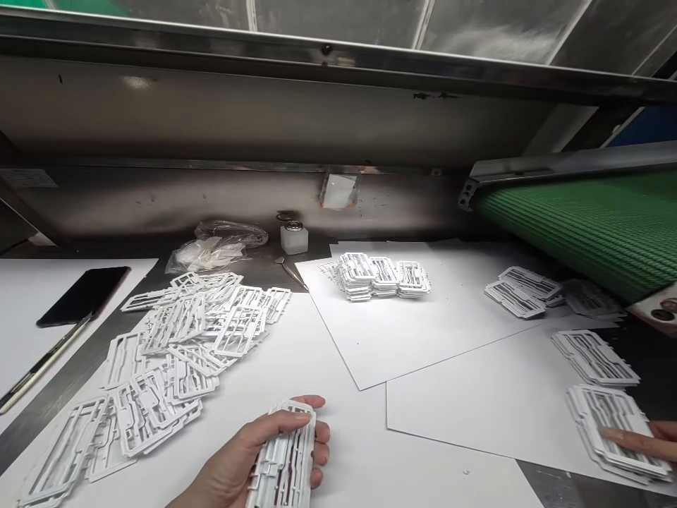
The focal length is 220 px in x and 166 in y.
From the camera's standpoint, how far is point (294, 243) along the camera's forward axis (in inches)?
19.82

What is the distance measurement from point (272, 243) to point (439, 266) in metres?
0.41

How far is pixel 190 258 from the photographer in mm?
425

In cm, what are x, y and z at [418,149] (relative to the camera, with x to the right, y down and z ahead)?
(18.3, -31.8, 51.8)

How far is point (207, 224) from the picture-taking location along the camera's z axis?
18.59 inches

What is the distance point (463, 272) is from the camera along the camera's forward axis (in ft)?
1.73

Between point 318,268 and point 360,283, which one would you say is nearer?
point 360,283

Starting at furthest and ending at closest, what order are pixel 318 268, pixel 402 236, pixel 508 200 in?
1. pixel 402 236
2. pixel 318 268
3. pixel 508 200

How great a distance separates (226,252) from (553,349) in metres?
0.61

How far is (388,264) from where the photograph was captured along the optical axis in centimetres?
44.7

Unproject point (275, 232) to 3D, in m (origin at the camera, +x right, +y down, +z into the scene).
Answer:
(-0.156, -0.068, 0.535)

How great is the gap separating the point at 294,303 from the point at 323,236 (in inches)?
10.35

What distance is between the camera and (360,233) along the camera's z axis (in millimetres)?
586

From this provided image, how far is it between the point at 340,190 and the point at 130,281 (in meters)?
0.47

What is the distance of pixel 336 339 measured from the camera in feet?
1.13

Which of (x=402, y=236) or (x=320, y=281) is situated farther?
(x=402, y=236)

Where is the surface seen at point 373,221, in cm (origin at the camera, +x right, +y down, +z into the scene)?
(8.6, -10.9, 56.0)

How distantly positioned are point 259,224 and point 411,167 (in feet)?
1.32

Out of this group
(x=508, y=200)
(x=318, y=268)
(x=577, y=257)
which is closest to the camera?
(x=577, y=257)

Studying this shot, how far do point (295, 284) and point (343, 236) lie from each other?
23.0 cm

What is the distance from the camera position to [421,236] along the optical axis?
630mm

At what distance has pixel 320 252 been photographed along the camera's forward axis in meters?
0.54

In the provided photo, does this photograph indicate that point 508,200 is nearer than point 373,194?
Yes
